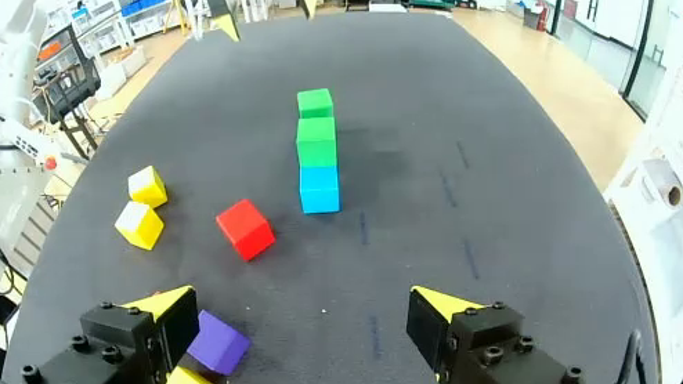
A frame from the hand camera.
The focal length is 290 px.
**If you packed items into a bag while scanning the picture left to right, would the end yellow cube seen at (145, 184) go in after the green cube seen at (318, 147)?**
no

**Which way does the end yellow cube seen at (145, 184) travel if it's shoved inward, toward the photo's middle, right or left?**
right

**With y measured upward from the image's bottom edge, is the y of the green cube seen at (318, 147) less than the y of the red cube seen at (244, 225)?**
no

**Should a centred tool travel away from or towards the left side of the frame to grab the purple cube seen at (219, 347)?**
towards

